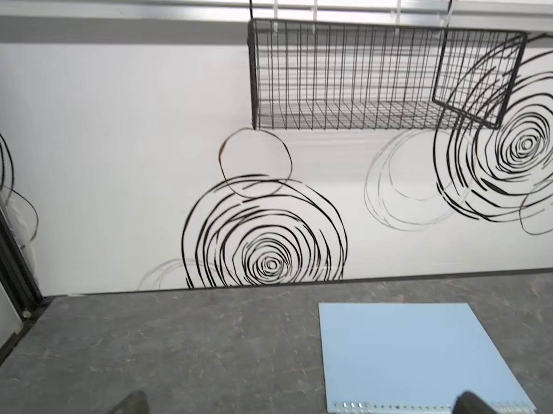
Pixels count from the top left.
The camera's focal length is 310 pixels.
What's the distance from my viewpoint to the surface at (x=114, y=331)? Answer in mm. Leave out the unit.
502
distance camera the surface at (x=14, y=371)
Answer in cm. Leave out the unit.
45
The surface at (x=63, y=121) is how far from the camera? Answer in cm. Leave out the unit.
51
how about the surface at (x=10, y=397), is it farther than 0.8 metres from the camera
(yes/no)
No
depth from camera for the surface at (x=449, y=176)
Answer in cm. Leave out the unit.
55
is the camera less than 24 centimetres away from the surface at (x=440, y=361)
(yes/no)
No
